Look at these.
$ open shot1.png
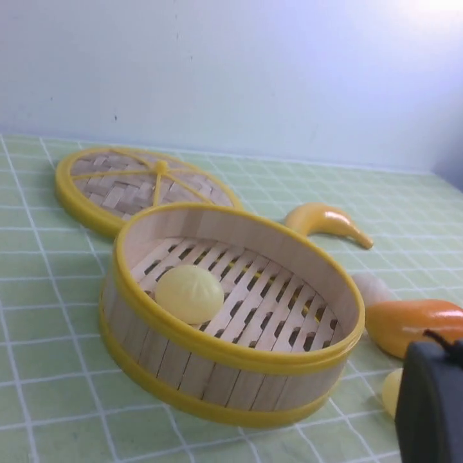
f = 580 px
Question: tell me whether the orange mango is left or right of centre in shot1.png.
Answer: right

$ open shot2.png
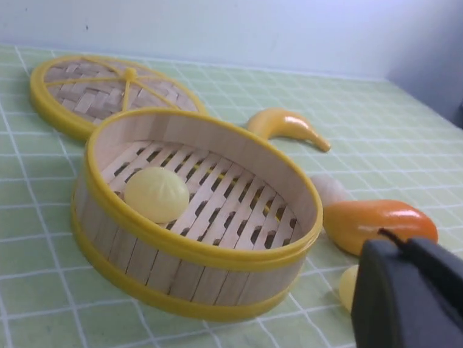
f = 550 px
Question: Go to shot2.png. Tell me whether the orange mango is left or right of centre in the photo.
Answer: right

